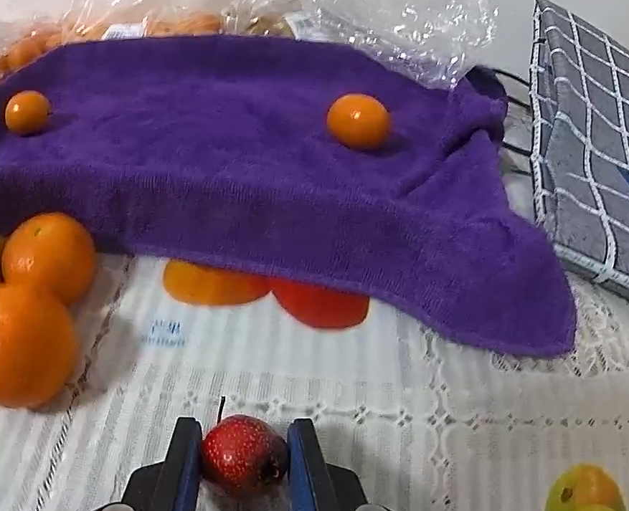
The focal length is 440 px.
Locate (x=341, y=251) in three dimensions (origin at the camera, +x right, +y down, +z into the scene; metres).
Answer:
(0.010, -0.001, 0.163)

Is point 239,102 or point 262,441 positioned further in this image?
point 239,102

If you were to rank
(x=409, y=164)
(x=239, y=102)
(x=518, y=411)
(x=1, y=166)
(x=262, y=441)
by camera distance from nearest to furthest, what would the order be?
(x=262, y=441), (x=518, y=411), (x=1, y=166), (x=409, y=164), (x=239, y=102)

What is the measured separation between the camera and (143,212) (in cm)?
16.5

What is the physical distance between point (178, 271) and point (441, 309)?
10.4cm

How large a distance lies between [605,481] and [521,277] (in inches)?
3.24

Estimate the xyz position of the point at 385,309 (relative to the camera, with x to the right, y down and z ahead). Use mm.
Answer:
(28, 20, 169)

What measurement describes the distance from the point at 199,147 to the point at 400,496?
0.201m

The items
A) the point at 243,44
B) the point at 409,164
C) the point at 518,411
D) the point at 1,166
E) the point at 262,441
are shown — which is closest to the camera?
the point at 262,441

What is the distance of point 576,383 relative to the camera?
0.149m

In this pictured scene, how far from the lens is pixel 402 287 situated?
0.160 meters

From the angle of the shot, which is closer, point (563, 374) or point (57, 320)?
point (57, 320)

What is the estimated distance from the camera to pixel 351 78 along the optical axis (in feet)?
0.993

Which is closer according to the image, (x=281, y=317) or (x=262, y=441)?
(x=262, y=441)

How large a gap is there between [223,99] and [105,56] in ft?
0.416

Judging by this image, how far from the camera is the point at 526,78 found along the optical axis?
47.1cm

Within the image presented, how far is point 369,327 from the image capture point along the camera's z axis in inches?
6.37

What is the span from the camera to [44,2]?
1.347ft

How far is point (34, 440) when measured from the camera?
0.113 m

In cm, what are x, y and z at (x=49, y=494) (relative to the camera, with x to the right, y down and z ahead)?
(-7.8, 7.1, 10.0)

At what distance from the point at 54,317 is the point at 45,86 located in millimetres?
270

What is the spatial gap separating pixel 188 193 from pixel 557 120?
236 millimetres

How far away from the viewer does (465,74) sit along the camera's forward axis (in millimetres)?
275
